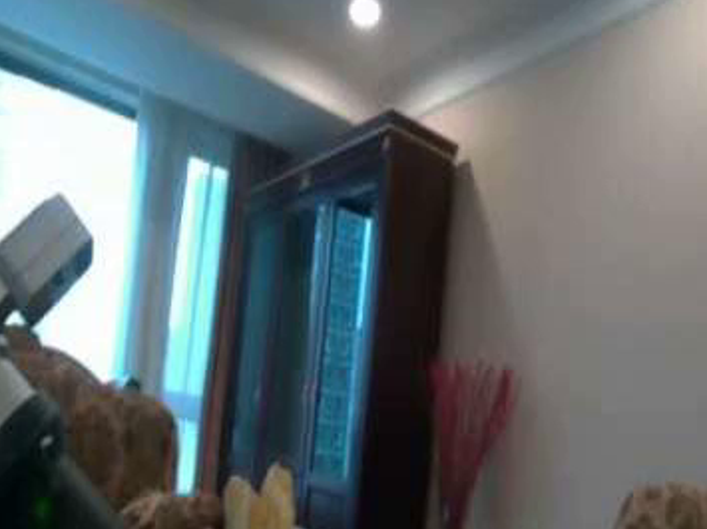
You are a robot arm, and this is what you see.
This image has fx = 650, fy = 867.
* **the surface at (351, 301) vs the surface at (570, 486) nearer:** The surface at (570, 486)
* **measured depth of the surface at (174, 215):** 435 centimetres
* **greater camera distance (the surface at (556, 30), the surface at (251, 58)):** The surface at (251, 58)
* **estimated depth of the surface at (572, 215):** 262 centimetres
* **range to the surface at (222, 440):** 417 centimetres
